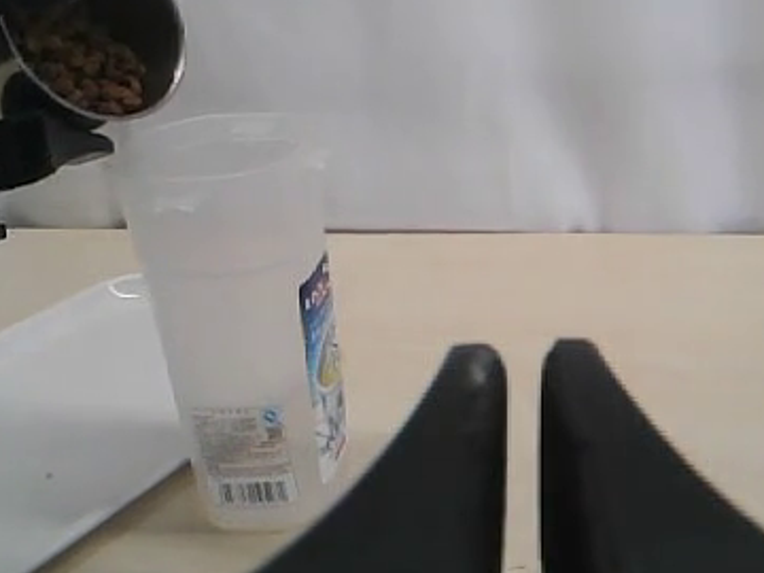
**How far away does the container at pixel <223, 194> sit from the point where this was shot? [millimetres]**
roughly 381 mm

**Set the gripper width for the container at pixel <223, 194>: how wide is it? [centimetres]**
roughly 6.9 cm

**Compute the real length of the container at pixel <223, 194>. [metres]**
roughly 0.175 m

